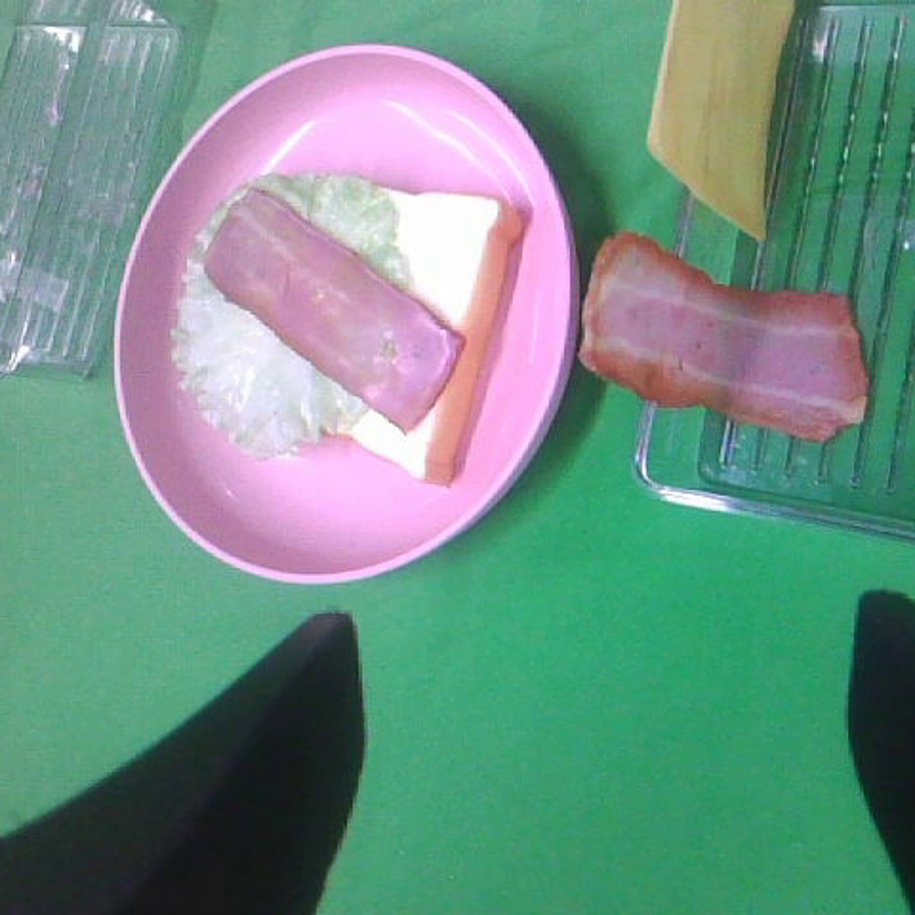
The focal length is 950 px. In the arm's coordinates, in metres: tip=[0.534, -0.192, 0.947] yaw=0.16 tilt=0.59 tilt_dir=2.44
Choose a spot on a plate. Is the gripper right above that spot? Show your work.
Plate: pixel (393, 115)
Where the gripper would land: (829, 562)
Gap right in the picture: about -0.178 m
Gap up in the picture: about 0.179 m
Picture right, in the arm's axes = (cos(yaw), sin(yaw)) = (cos(0.16), sin(0.16)) = (0.987, 0.159)
Picture up, in the arm's axes = (-sin(yaw), cos(yaw)) = (-0.159, 0.987)
Move = gap right * picture right + gap up * picture up = -0.178 * (0.987, 0.159) + 0.179 * (-0.159, 0.987) = (-0.204, 0.148) m
Target = tip + move = (0.534, -0.192) + (-0.204, 0.148) = (0.330, -0.044) m
Distance to move = sqrt((-0.204)^2 + 0.148^2) = 0.252 m
Lined up (within 0.02 m)? 0.252 >= 0.02, so no
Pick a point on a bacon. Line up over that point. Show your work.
Bacon: pixel (673, 334)
Where the gripper would land: (829, 562)
Gap right in the picture: about -0.041 m
Gap up in the picture: about 0.071 m
Picture right, in the arm's axes = (cos(yaw), sin(yaw)) = (cos(0.16), sin(0.16)) = (0.987, 0.159)
Picture up, in the arm's axes = (-sin(yaw), cos(yaw)) = (-0.159, 0.987)
Move = gap right * picture right + gap up * picture up = -0.041 * (0.987, 0.159) + 0.071 * (-0.159, 0.987) = (-0.052, 0.064) m
Target = tip + move = (0.534, -0.192) + (-0.052, 0.064) = (0.482, -0.128) m
Distance to move = sqrt((-0.052)^2 + 0.064^2) = 0.082 m
Lined up to begin with (within 0.02 m)? 0.082 >= 0.02, so no
